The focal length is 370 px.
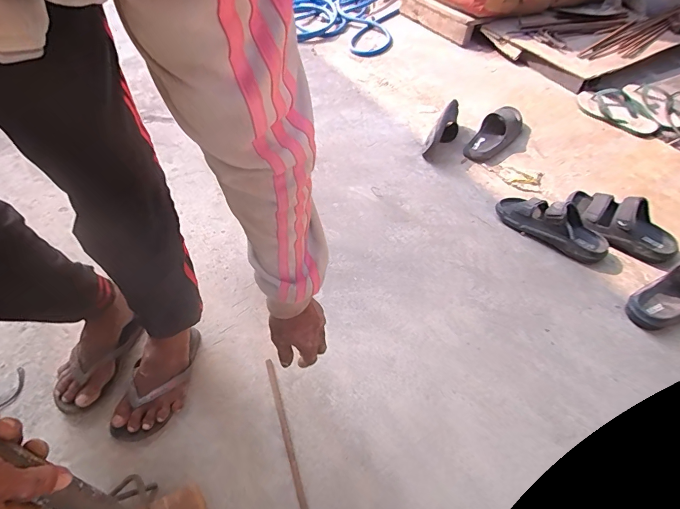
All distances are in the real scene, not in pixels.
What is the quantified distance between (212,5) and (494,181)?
3.620ft

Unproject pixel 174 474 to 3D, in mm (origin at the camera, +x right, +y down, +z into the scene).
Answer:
(-278, 371, 598)

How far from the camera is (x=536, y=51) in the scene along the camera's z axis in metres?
1.43

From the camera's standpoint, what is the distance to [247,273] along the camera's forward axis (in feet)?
2.93

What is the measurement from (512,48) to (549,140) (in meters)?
0.46

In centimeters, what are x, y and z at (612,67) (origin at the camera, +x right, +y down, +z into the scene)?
(91.8, -62.5, 132.7)

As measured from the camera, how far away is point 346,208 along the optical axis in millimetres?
1060

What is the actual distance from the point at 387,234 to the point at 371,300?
0.22 metres

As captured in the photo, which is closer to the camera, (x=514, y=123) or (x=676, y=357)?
(x=676, y=357)

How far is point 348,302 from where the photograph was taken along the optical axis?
84.5 centimetres

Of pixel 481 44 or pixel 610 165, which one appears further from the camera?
pixel 481 44

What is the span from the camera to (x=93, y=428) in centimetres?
64.1

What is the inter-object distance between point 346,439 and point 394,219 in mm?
593

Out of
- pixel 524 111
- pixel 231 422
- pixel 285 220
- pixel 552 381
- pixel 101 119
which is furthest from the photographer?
pixel 524 111

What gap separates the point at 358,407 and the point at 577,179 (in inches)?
36.86

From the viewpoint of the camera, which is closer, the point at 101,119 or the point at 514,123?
the point at 101,119

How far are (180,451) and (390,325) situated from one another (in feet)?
1.54

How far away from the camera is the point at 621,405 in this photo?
2.240ft

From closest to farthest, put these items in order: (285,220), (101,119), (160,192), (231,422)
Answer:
(285,220) → (101,119) → (160,192) → (231,422)

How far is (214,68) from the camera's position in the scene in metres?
0.23

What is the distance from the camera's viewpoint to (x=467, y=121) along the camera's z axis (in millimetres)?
1343

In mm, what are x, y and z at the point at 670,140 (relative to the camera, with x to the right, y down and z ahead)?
(994, -337, 1171)

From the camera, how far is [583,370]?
73.9 cm
